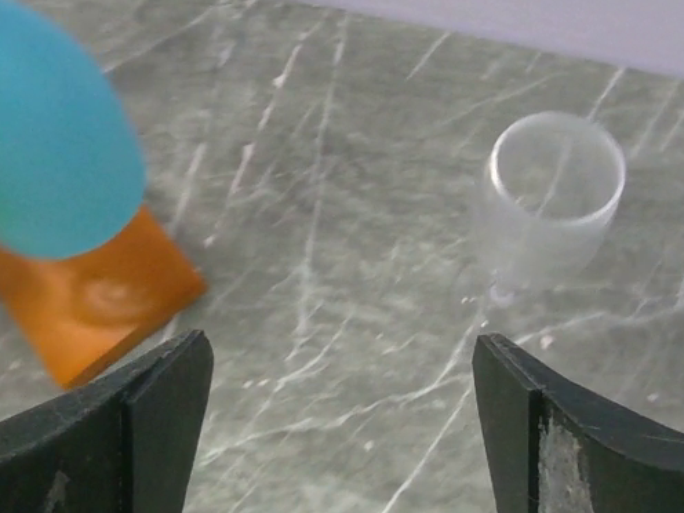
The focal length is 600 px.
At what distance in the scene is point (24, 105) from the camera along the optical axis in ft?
0.726

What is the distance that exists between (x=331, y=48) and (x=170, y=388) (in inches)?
18.13

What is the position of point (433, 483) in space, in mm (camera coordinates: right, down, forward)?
(59, 145, 377)

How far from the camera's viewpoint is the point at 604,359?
39.9cm

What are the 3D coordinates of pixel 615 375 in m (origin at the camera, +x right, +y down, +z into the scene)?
(0.185, 0.080, 0.394)

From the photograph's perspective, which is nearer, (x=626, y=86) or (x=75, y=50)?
(x=75, y=50)

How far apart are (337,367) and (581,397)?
325 mm

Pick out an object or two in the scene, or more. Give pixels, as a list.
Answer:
- small clear glass cup (550,200)

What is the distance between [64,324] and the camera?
423 mm

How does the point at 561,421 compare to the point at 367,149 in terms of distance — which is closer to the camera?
the point at 561,421

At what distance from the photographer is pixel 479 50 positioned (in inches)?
20.24

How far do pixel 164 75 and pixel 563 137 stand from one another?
0.379 m

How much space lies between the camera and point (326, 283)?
44.0 centimetres

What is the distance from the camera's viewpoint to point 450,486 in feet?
1.233

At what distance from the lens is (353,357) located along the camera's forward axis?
1.363 feet

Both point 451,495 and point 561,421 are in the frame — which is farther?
point 451,495

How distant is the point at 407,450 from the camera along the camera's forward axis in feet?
1.270

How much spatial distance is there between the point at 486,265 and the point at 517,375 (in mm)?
337
